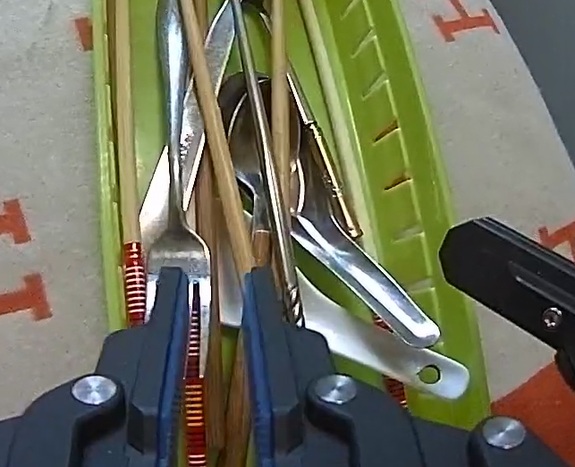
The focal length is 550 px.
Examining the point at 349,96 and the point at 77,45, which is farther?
the point at 349,96

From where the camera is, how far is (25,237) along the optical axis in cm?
18.3

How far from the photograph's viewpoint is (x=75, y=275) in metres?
0.19

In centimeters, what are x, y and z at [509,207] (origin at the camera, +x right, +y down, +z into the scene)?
(10.8, -0.9, 25.4)

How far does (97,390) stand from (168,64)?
149 millimetres

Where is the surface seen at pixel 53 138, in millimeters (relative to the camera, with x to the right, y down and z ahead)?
(-89, -34, 193)

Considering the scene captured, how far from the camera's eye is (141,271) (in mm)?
175

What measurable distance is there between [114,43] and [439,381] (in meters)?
0.17

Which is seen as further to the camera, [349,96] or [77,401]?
[349,96]

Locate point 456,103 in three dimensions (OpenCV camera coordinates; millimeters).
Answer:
(85, -61, 258)

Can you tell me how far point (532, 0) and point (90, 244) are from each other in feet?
2.15

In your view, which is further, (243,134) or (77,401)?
(243,134)

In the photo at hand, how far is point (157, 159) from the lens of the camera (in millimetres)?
202

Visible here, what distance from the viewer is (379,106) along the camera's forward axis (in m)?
0.22

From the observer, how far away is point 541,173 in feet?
0.88

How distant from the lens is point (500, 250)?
0.439 ft

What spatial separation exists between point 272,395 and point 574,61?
672mm

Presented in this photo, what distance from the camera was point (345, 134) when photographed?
22.5 centimetres

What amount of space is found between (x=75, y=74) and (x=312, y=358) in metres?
0.16

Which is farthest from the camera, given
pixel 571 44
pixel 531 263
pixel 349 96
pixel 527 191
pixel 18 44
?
pixel 571 44

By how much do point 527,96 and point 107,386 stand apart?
0.27m

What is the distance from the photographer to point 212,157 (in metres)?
0.19

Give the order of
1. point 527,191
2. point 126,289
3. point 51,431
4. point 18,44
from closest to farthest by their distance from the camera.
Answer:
1. point 51,431
2. point 126,289
3. point 18,44
4. point 527,191
